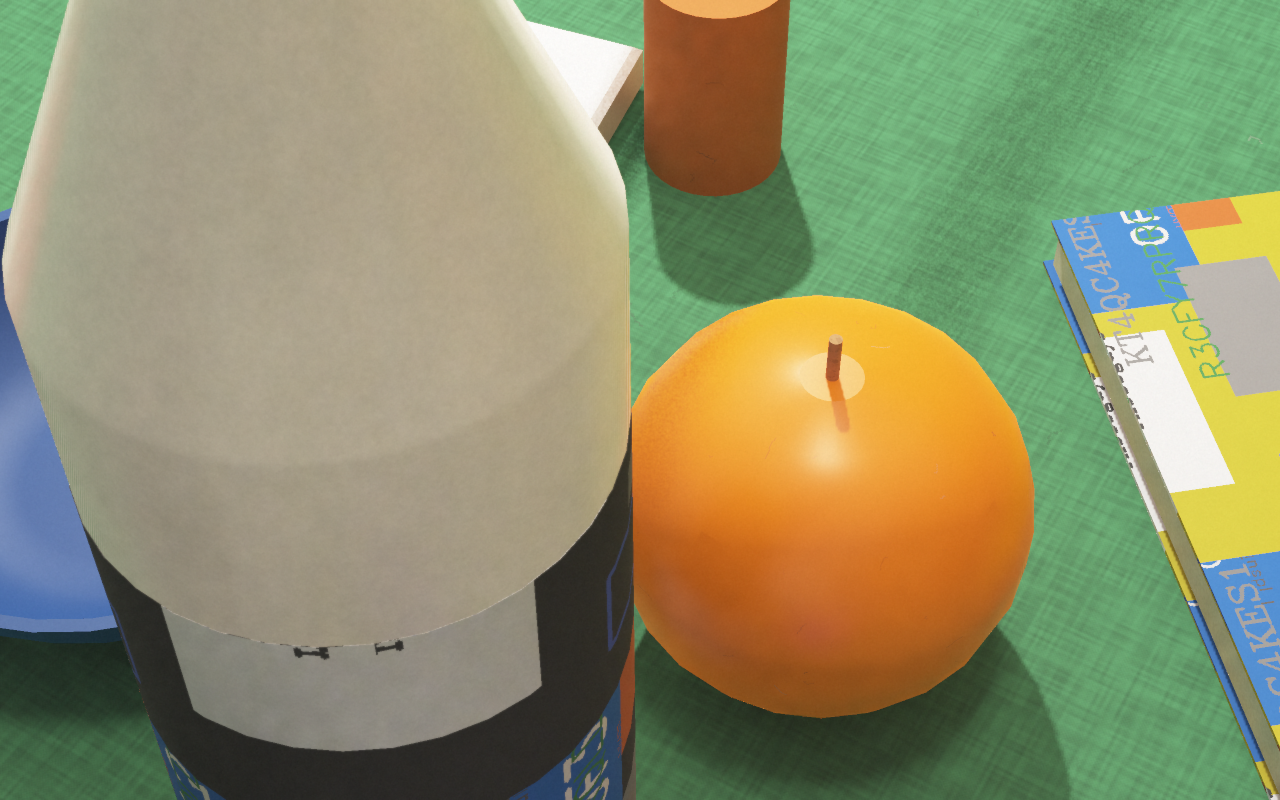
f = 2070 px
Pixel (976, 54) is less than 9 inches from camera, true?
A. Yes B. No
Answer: B
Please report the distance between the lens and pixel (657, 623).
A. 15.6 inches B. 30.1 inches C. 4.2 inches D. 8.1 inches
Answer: A
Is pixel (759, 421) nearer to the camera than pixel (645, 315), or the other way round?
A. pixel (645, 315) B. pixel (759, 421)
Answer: B
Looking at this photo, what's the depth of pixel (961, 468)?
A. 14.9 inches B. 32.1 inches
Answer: A
